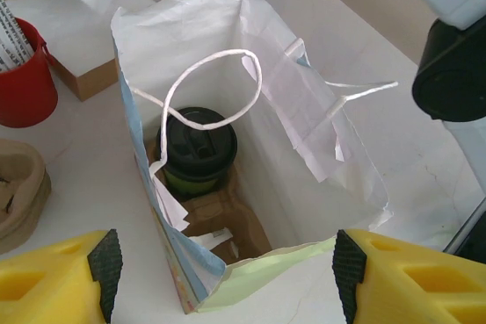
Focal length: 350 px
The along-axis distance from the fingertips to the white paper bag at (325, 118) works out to 6 in.
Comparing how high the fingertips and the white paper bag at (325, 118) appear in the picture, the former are lower.
